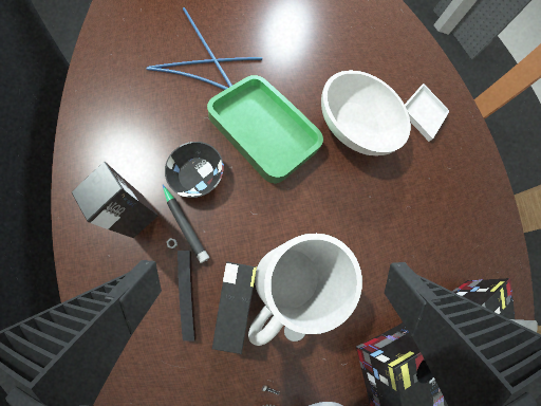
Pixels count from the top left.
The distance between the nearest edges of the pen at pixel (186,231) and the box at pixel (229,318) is 0.7 inches.
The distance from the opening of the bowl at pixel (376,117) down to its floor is 1.4 inches.
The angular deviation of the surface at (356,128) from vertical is 90 degrees.
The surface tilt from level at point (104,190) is 0 degrees.
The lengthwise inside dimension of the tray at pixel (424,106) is 3.5 inches.
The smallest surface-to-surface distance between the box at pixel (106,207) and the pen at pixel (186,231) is 0.6 inches.
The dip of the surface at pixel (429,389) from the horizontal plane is 0 degrees.
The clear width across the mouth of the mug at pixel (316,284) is 2.4 inches.
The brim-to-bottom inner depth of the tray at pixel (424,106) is 0.3 inches.
